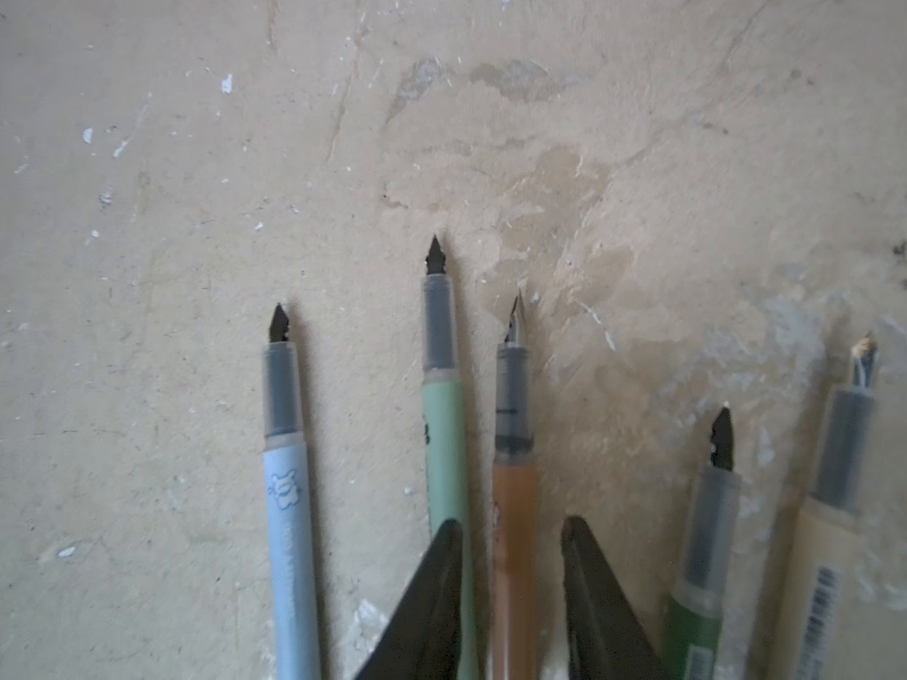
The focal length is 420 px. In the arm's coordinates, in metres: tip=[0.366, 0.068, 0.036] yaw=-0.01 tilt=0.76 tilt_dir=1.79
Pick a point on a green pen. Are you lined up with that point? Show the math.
Green pen: pixel (440, 357)
Spot straight below the gripper: (514, 530)
Offset right in the image ≈ -0.021 m
Offset up in the image ≈ 0.043 m
Image right, in the arm's axes = (cos(yaw), sin(yaw)) = (cos(-0.01), sin(-0.01)) = (1.000, -0.010)
Image up, in the arm's axes = (-sin(yaw), cos(yaw)) = (0.010, 1.000)
Move = offset right × image right + offset up × image up = -0.021 × (1.000, -0.010) + 0.043 × (0.010, 1.000) = (-0.021, 0.043) m
Target = tip + move = (0.366, 0.068) + (-0.021, 0.043) = (0.345, 0.111) m
Distance to move = √((-0.021)² + 0.043²) = 0.048 m
Lined up (within 0.02 m)? 0.048 ≥ 0.02, so no
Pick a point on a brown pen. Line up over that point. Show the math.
Brown pen: pixel (514, 472)
Spot straight below the gripper: (514, 530)
Offset right in the image ≈ 0.000 m
Offset up in the image ≈ 0.013 m
Image right, in the arm's axes = (cos(yaw), sin(yaw)) = (cos(-0.01), sin(-0.01)) = (1.000, -0.010)
Image up, in the arm's axes = (-sin(yaw), cos(yaw)) = (0.010, 1.000)
Move = offset right × image right + offset up × image up = 0.000 × (1.000, -0.010) + 0.013 × (0.010, 1.000) = (0.000, 0.013) m
Target = tip + move = (0.366, 0.068) + (0.000, 0.013) = (0.366, 0.081) m
Distance to move = √(0.000² + 0.013²) = 0.013 m
Lined up already (within 0.02 m)? 0.013 < 0.02, so yes
